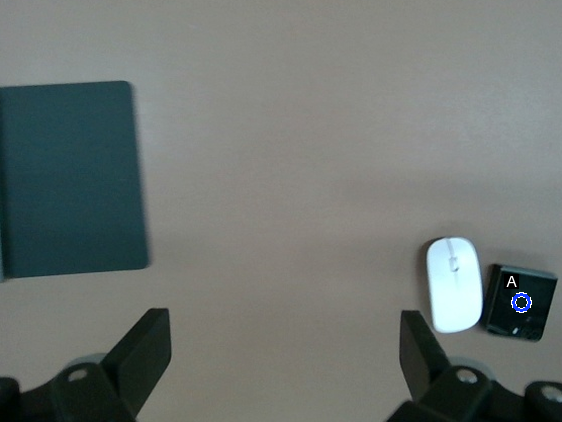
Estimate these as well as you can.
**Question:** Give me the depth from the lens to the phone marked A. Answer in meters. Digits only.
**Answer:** 0.461

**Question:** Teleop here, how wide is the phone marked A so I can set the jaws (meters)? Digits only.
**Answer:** 0.079

